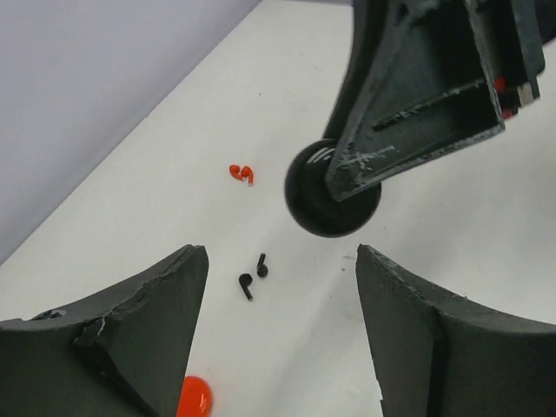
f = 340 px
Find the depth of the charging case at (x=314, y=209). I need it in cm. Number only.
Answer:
16
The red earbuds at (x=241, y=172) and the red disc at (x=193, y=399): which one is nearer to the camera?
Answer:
red disc
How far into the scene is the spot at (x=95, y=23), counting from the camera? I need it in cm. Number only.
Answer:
53
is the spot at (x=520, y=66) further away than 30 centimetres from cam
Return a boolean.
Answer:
false
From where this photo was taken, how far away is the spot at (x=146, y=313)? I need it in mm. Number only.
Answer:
89
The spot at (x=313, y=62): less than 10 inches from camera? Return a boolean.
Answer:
false
